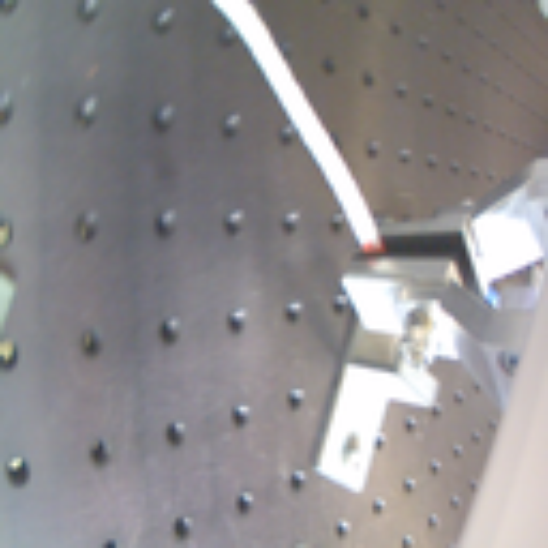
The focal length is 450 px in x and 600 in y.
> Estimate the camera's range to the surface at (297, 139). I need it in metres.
About 0.16 metres from the camera.
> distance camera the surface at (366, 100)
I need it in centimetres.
19 centimetres.
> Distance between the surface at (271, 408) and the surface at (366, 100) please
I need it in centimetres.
Close to 11 centimetres.
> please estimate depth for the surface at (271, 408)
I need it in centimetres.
Roughly 16 centimetres.
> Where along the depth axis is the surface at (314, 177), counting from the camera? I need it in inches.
I'd estimate 7 inches.
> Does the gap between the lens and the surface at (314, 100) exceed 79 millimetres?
yes
